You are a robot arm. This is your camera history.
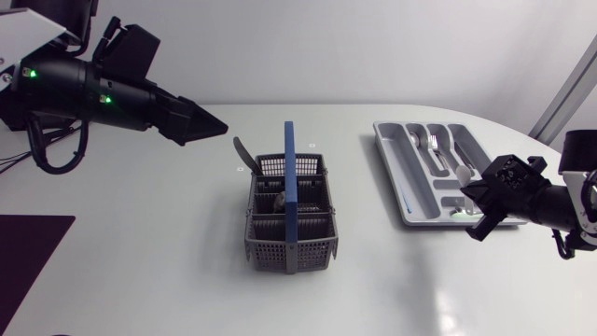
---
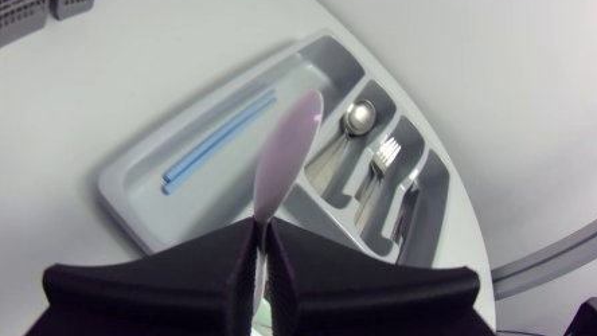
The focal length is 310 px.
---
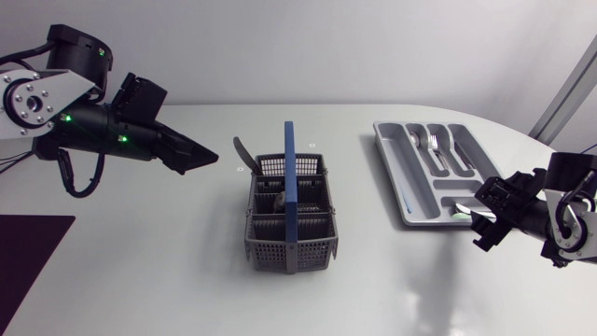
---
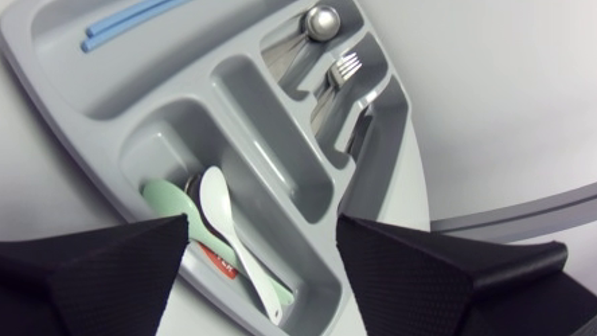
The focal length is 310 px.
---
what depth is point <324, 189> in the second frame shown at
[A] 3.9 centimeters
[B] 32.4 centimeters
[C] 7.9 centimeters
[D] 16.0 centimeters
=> [B] 32.4 centimeters
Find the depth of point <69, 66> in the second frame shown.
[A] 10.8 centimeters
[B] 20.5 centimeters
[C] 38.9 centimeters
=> [B] 20.5 centimeters
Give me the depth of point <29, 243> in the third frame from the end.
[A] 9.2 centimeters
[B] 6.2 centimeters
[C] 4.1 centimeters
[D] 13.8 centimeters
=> [D] 13.8 centimeters
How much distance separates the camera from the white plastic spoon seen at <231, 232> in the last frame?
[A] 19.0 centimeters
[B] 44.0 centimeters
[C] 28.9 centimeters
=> [A] 19.0 centimeters
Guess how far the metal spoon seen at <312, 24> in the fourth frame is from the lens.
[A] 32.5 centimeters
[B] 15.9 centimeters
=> [A] 32.5 centimeters
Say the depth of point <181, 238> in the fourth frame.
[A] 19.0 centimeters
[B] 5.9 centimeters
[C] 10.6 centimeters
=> [C] 10.6 centimeters
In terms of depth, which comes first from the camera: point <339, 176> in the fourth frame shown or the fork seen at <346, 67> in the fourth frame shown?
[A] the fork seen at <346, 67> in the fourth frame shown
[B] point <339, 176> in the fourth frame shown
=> [B] point <339, 176> in the fourth frame shown
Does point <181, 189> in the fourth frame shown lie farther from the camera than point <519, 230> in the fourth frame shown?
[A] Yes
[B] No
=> [B] No
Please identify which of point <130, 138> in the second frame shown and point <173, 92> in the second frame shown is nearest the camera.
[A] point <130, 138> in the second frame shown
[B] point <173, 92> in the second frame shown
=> [A] point <130, 138> in the second frame shown
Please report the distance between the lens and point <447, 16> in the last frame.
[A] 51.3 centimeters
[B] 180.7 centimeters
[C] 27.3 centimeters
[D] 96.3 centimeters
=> [A] 51.3 centimeters
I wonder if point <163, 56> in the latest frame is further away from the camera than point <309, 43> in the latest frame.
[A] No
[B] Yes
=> [A] No
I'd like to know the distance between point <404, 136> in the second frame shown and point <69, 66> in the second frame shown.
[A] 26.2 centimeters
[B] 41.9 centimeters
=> [B] 41.9 centimeters
